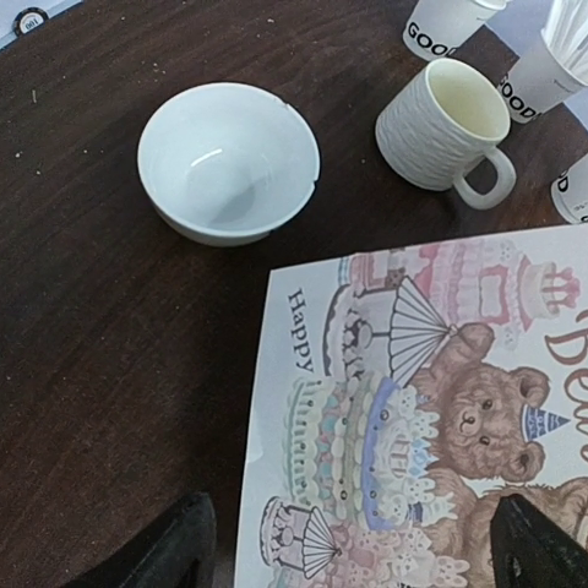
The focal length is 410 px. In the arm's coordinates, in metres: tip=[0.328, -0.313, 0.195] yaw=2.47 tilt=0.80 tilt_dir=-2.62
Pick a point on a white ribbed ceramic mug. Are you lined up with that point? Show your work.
White ribbed ceramic mug: pixel (446, 123)
Spot straight below the gripper: (254, 461)
Offset right in the picture: about 0.114 m
Offset up in the picture: about 0.247 m
Picture right, in the arm's axes = (cos(yaw), sin(yaw)) = (cos(2.47), sin(2.47)) = (-0.783, 0.622)
Picture up, in the arm's axes = (-sin(yaw), cos(yaw)) = (-0.622, -0.783)
Move = offset right * picture right + offset up * picture up = 0.114 * (-0.783, 0.622) + 0.247 * (-0.622, -0.783) = (-0.243, -0.122) m
Target = tip + move = (0.328, -0.313) + (-0.243, -0.122) = (0.085, -0.435) m
Distance to move = sqrt((-0.243)^2 + (-0.122)^2) = 0.272 m
Lined up (within 0.02 m)? 0.272 >= 0.02, so no
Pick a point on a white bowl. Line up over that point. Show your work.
White bowl: pixel (229, 156)
Spot straight below the gripper: (254, 461)
Offset right in the picture: about -0.039 m
Offset up in the picture: about 0.213 m
Picture right, in the arm's axes = (cos(yaw), sin(yaw)) = (cos(2.47), sin(2.47)) = (-0.783, 0.622)
Picture up, in the arm's axes = (-sin(yaw), cos(yaw)) = (-0.622, -0.783)
Move = offset right * picture right + offset up * picture up = -0.039 * (-0.783, 0.622) + 0.213 * (-0.622, -0.783) = (-0.102, -0.191) m
Target = tip + move = (0.328, -0.313) + (-0.102, -0.191) = (0.226, -0.504) m
Distance to move = sqrt((-0.102)^2 + (-0.191)^2) = 0.217 m
Lined up before moving (within 0.02 m)? 0.217 >= 0.02, so no
